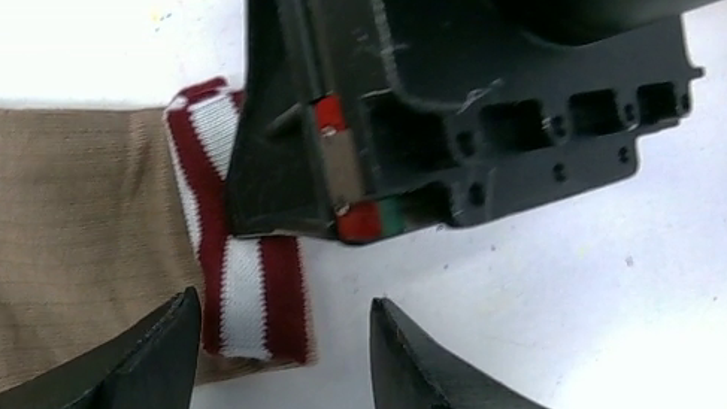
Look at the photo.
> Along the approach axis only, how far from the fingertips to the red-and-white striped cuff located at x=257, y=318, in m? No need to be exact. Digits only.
0.01
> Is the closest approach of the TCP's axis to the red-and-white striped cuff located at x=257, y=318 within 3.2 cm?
yes
